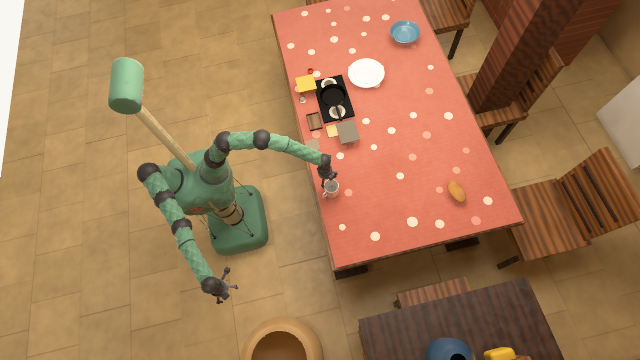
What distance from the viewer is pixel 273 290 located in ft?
9.29

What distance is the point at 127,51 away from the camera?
12.848ft

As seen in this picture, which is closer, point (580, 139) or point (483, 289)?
point (483, 289)

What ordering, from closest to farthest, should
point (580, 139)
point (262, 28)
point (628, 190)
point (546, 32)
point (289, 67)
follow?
point (628, 190), point (546, 32), point (289, 67), point (580, 139), point (262, 28)

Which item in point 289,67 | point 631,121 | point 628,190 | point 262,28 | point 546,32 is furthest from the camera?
point 262,28

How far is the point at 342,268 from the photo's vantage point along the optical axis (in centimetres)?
211.5

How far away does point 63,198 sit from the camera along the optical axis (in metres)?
3.27

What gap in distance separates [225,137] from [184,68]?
2402mm

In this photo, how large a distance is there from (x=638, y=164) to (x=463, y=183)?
6.008 feet

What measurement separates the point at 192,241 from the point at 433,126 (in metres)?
1.66

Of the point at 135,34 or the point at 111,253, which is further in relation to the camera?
the point at 135,34

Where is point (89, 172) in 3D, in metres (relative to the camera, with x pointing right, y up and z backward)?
(-2.129, 0.069, -3.359)

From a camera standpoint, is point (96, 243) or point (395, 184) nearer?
point (395, 184)

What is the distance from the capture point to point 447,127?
2.41 meters

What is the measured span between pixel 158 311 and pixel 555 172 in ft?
11.22

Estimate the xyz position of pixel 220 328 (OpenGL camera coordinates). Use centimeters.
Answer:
(-75.2, -112.3, -274.9)

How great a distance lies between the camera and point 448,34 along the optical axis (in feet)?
12.17

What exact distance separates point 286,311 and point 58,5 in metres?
4.42

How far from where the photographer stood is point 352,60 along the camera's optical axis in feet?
8.81

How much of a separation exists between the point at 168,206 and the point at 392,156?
53.93 inches

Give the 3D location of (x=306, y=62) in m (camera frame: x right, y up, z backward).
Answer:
(-0.100, 0.874, -2.706)

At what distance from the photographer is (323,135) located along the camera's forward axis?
245.2 cm

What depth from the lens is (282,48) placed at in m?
2.77
